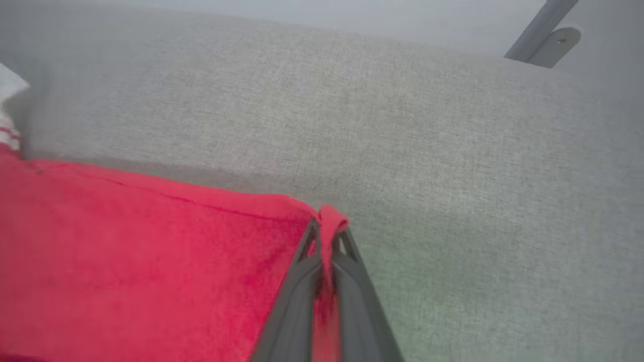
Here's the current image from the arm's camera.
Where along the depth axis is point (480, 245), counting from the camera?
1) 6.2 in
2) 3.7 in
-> 1
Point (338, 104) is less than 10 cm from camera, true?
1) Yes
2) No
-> 2
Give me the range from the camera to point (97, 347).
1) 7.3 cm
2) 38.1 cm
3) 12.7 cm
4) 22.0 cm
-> 3
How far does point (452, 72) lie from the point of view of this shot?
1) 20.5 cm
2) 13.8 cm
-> 1
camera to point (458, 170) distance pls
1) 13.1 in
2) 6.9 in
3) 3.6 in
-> 2
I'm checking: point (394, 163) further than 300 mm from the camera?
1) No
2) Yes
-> 1
